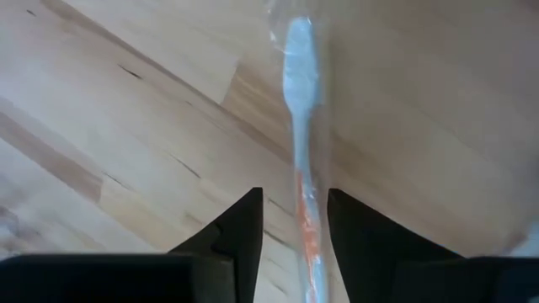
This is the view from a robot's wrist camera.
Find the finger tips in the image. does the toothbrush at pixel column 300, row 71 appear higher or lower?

Higher.

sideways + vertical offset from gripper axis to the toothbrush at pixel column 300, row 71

0.1 cm to the right, then 4.8 cm up.

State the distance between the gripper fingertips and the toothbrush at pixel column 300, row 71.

5.1 cm.

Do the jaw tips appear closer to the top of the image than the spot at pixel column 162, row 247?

Yes.

